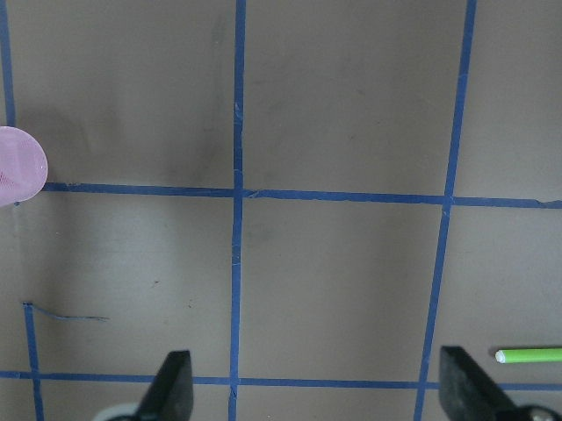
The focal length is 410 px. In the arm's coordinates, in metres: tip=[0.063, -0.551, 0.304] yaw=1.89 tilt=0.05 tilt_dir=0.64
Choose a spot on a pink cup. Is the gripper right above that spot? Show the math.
Pink cup: at (22, 155)
Where the gripper would land: (289, 218)
Offset right in the picture ≈ -0.269 m
Offset up in the picture ≈ 0.079 m
Picture right, in the arm's axes = (cos(yaw), sin(yaw)) = (cos(1.89), sin(1.89)) = (-0.314, 0.949)
Picture up, in the arm's axes = (-sin(yaw), cos(yaw)) = (-0.949, -0.314)
Move = offset right × picture right + offset up × picture up = -0.269 × (-0.314, 0.949) + 0.079 × (-0.949, -0.314) = (0.009, -0.280) m
New position = tip + move = (0.063, -0.551) + (0.009, -0.280) = (0.072, -0.831) m
Length of the move = √(0.009² + (-0.280)²) = 0.280 m
Lined up (within 0.02 m)? 0.280 ≥ 0.02, so no
